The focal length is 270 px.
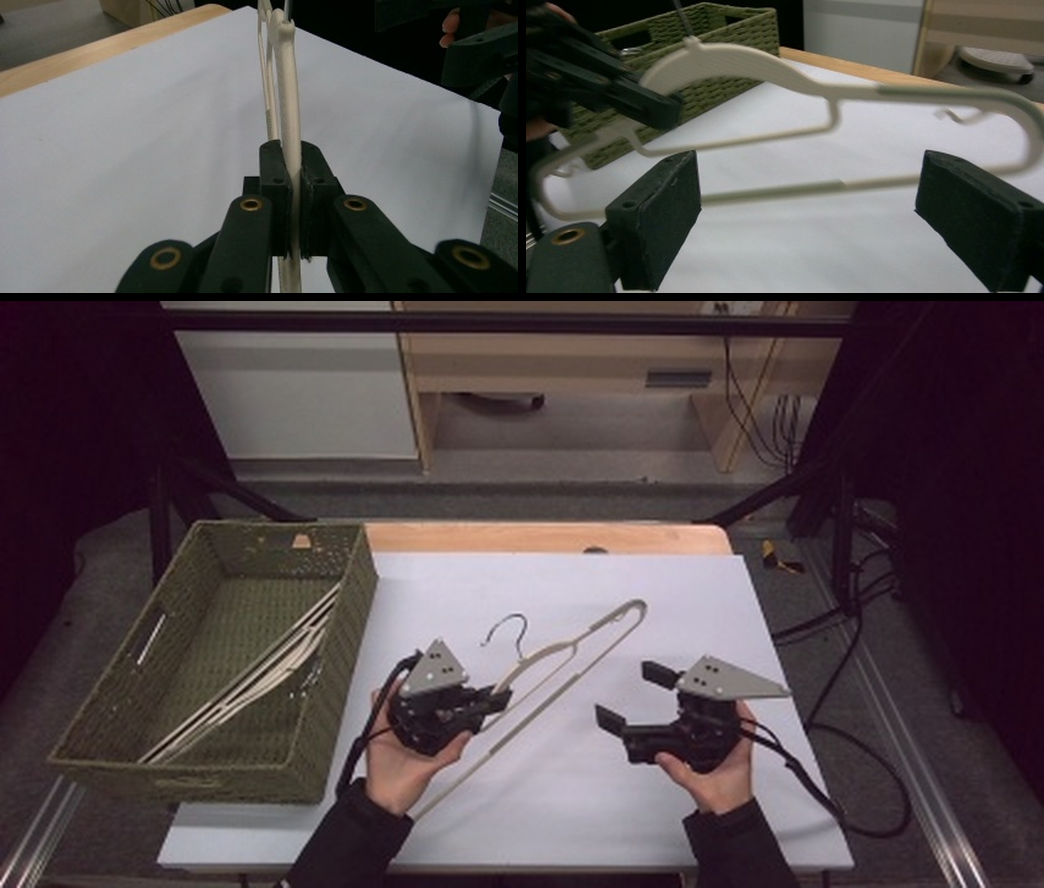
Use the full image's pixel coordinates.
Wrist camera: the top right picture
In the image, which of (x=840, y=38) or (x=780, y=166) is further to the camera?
(x=840, y=38)

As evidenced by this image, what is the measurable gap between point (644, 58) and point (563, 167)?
0.198 m

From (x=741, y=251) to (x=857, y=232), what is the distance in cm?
11.0

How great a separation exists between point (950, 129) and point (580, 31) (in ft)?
1.315

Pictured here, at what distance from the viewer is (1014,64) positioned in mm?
1477

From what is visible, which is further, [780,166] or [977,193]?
[780,166]

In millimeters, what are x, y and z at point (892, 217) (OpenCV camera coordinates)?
(104, 68, 255)

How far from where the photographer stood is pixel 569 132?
338mm

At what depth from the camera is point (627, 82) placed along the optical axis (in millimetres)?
175

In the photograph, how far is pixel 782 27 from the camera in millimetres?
1470

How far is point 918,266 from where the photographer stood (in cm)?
21.7

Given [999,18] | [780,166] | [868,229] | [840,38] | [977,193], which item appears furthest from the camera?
[840,38]

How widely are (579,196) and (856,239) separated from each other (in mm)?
336

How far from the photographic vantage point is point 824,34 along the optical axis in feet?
5.522

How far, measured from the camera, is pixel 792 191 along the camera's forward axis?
296mm

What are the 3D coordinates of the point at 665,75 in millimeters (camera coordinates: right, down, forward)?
(-80, -49, 178)

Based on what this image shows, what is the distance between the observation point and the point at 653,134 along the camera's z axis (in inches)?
15.97

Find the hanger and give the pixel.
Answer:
(770, 68)
